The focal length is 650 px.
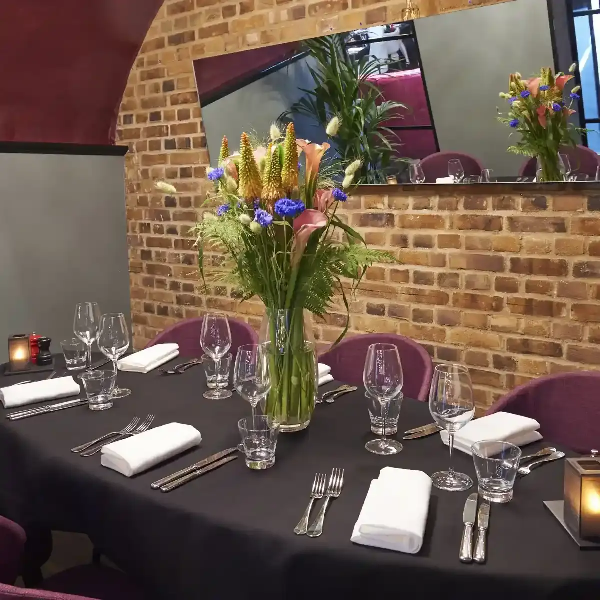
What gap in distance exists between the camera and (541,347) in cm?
245

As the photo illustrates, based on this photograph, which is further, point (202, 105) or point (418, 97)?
point (202, 105)

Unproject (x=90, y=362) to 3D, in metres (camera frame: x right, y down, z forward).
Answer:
(-0.69, 0.21, 2.13)

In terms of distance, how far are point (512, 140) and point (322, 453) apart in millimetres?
1539

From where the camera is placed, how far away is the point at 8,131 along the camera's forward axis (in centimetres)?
332

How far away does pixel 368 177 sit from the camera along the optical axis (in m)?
2.79

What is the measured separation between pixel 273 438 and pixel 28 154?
105 inches

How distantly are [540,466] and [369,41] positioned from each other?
194cm

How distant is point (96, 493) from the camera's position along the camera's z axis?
1.33 meters

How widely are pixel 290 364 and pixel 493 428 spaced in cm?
48

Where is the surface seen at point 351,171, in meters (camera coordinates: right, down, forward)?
(0.12, -0.29, 1.48)

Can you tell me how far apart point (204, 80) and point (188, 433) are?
7.56 feet

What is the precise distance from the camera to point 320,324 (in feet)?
10.1

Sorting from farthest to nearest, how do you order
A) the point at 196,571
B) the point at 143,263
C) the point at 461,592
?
1. the point at 143,263
2. the point at 196,571
3. the point at 461,592

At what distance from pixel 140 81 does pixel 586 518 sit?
3.32 metres

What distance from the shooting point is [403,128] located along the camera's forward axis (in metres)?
2.67

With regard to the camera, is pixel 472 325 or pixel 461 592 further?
pixel 472 325

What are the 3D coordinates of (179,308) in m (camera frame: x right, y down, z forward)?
(-0.68, 0.05, 3.65)

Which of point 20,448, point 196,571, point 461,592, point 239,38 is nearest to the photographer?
point 461,592

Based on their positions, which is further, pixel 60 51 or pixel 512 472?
pixel 60 51

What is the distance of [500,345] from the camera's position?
255 centimetres

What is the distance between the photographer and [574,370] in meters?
2.40

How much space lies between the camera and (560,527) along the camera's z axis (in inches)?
43.9
